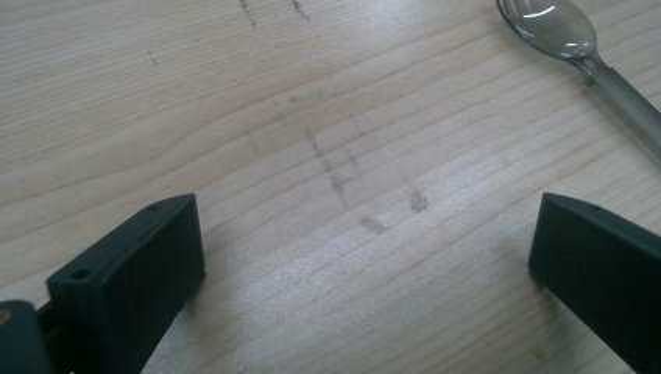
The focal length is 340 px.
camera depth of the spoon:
13.2 cm.
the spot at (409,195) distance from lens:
10.9 cm.
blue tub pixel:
No blue tub visible.
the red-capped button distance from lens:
No red-capped button in this image.
